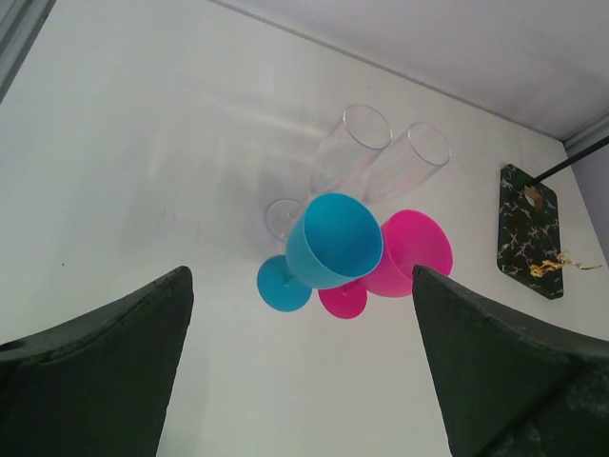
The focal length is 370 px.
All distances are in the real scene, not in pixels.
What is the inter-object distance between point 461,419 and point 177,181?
44.7cm

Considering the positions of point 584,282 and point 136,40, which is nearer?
point 136,40

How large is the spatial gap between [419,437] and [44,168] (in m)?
0.555

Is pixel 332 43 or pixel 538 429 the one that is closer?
pixel 538 429

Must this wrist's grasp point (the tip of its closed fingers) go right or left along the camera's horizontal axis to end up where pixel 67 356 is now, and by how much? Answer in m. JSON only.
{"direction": "left", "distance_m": 0.044}

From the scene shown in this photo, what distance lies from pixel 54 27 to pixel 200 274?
0.402m

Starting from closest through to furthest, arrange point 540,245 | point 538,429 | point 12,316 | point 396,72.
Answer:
point 538,429
point 12,316
point 540,245
point 396,72

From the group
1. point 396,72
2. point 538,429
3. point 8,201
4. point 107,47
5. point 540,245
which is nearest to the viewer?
point 538,429

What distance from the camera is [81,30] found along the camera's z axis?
0.516 m

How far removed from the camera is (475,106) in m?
0.872

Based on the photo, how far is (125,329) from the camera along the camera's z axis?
93 mm

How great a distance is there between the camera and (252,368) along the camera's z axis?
42.0 centimetres

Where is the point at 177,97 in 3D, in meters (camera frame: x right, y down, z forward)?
(-0.188, -0.191, 0.534)

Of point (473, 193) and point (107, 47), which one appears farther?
point (473, 193)

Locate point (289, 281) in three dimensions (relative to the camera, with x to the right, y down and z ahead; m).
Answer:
(-0.023, 0.067, 0.481)

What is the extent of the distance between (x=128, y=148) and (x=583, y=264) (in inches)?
34.39

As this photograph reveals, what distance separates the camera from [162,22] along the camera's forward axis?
1.913 feet

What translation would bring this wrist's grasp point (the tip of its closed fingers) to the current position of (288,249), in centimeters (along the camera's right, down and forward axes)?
(-1.6, 0.2, 21.1)

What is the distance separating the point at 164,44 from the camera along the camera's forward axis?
0.566 meters

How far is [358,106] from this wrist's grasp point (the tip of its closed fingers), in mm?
255

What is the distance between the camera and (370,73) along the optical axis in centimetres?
74.2

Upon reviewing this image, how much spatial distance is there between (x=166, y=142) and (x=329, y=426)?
0.413m

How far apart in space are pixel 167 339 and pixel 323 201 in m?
0.254

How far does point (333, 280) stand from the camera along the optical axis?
0.334 m

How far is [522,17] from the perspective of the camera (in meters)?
0.691

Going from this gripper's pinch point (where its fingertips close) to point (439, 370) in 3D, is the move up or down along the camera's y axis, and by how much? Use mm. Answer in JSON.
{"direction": "down", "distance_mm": 28}

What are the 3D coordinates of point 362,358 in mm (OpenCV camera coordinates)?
(71, 167, 478)
